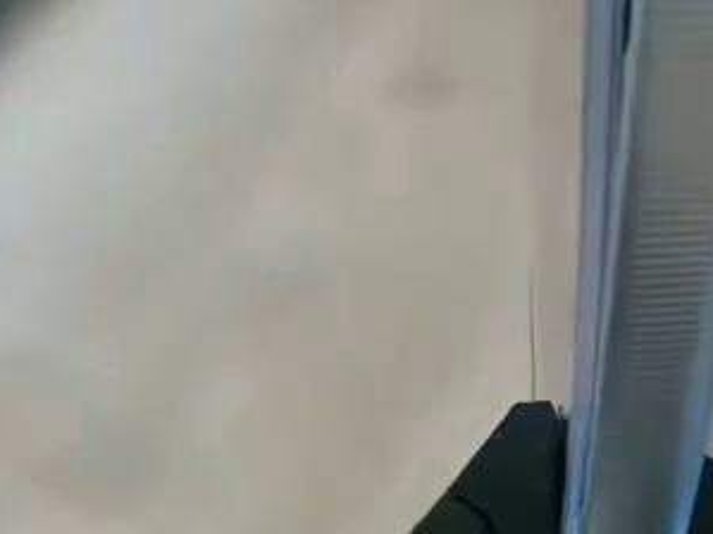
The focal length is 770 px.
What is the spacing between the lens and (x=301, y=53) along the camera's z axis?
0.997ft

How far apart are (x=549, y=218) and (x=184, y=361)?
0.388ft

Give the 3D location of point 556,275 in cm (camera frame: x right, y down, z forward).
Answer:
(5.6, 0.2, 21.1)

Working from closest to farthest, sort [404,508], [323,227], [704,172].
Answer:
[704,172] → [404,508] → [323,227]

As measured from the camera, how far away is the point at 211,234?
0.886 ft

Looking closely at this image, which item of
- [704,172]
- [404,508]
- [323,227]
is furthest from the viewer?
[323,227]

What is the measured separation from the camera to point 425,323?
8.64 inches

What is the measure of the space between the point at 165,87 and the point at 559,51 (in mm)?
157

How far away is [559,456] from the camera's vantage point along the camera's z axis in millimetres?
81

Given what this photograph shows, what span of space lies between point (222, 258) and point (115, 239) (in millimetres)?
47

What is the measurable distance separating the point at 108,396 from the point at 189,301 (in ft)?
0.12

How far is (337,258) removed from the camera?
24.4 centimetres

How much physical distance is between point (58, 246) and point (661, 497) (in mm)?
266

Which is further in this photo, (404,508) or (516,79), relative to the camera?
(516,79)

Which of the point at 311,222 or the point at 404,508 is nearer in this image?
the point at 404,508

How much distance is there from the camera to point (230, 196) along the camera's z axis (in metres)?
0.28

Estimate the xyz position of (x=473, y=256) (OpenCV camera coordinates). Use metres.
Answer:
(0.035, -0.003, 0.225)

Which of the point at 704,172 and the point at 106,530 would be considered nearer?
the point at 704,172

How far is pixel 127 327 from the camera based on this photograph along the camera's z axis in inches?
10.33

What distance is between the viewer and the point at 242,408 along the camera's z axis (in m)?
0.23

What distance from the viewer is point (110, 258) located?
282 mm

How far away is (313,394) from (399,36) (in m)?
0.14

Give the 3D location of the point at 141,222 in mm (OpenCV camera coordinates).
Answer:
(-73, -15, 286)
